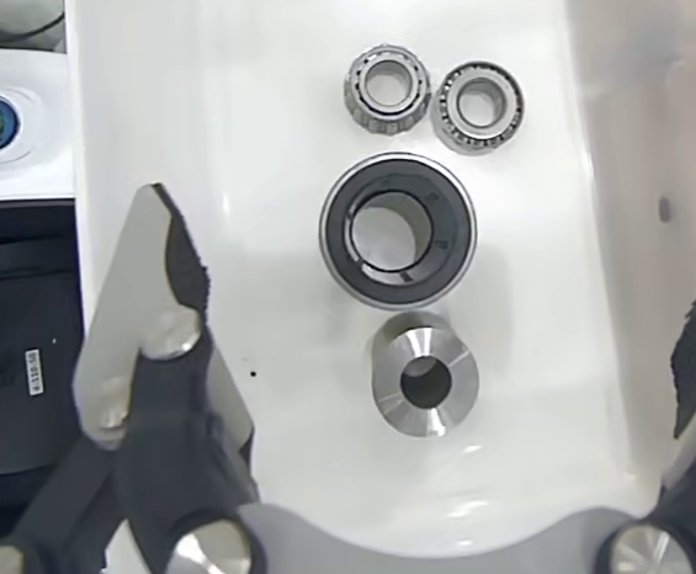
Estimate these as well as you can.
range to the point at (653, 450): 25.2 cm.
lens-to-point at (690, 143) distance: 17.7 cm.
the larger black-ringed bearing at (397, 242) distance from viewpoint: 21.0 cm.
